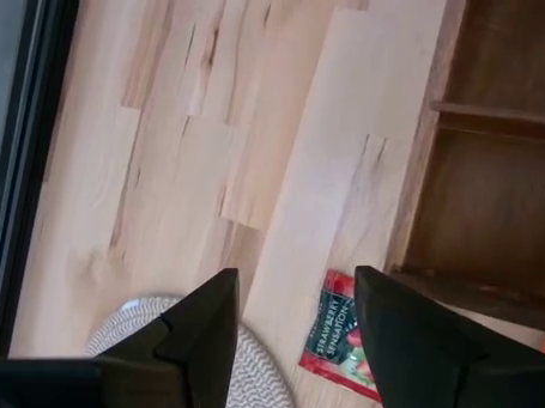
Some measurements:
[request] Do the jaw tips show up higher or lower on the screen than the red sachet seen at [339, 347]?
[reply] higher
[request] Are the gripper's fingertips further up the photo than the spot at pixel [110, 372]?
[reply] yes
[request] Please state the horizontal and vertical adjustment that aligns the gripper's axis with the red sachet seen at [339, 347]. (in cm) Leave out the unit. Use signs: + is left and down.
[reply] -3.6, 9.9
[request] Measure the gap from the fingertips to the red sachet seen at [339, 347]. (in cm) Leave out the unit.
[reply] 14.4
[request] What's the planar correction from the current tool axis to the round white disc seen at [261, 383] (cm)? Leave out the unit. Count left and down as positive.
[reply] 1.2, 13.4
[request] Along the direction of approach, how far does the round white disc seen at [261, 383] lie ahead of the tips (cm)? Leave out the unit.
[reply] 10.7
